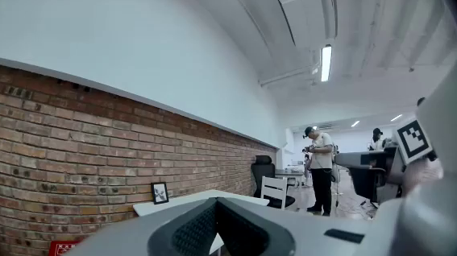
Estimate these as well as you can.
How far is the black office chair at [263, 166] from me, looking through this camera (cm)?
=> approx. 200.3 cm
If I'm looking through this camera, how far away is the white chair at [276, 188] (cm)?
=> approx. 163.7 cm
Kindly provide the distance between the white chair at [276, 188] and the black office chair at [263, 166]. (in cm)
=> approx. 46.5 cm
